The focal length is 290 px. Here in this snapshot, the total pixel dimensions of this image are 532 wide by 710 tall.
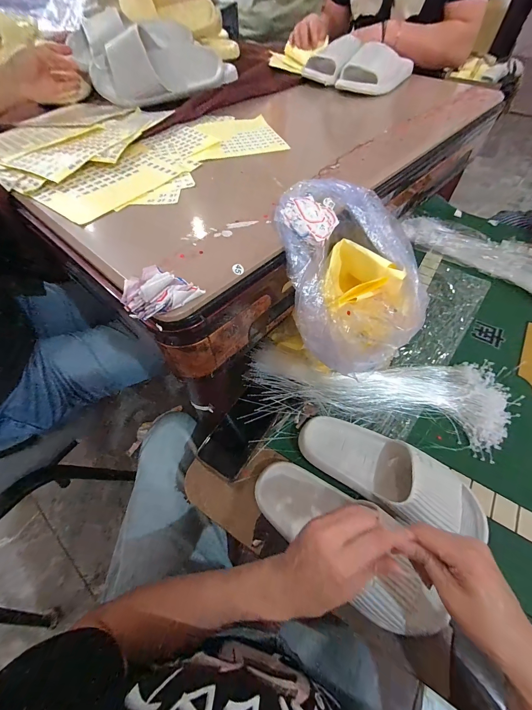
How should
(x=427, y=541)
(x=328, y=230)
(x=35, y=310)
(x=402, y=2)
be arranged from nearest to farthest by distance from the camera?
(x=427, y=541), (x=328, y=230), (x=35, y=310), (x=402, y=2)

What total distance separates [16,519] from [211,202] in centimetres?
105.0

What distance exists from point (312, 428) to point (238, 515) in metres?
0.162

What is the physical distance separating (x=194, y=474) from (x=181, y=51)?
93.2 cm

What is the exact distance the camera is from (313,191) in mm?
393

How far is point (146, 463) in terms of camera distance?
20.20 inches

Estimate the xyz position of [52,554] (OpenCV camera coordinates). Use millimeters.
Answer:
(-616, 575, 844)

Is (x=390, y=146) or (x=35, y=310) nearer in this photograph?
(x=390, y=146)

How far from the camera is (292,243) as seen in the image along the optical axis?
1.119ft

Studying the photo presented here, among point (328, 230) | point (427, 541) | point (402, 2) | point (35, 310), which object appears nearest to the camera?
point (427, 541)

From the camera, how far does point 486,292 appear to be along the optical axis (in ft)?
2.125

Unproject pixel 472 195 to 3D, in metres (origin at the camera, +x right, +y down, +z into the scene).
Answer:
(1.477, -1.141, 2.087)

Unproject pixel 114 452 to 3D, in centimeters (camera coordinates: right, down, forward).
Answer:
(-51.3, 32.9, 99.0)

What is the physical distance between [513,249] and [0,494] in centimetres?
110.4

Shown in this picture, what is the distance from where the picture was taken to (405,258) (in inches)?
15.83

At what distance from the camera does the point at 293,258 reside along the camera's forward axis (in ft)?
1.110

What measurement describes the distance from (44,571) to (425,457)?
1.050 metres

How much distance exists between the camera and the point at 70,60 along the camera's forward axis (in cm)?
61.3

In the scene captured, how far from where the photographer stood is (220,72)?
2.046 feet

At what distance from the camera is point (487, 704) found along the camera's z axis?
29.3cm

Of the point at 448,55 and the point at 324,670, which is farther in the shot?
the point at 448,55

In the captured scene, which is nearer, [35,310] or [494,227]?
[35,310]

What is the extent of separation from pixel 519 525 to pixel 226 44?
1.315m
